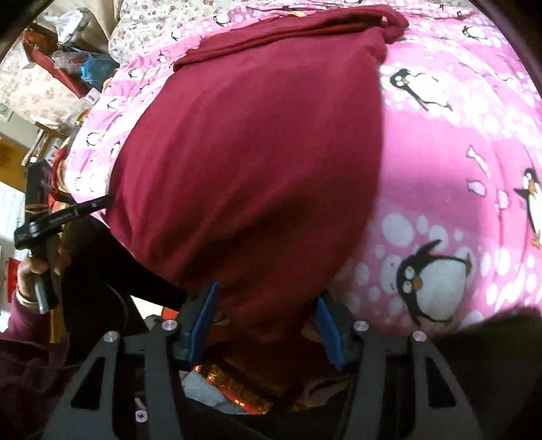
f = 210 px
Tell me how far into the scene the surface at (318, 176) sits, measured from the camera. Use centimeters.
11.1 cm
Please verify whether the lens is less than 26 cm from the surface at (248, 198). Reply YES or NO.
YES
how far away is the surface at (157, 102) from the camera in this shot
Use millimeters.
252 mm
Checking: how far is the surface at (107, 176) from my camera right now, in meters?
0.297 m
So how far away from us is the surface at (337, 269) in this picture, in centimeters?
11.0 cm
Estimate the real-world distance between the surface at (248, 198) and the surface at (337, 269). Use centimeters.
6.9 cm
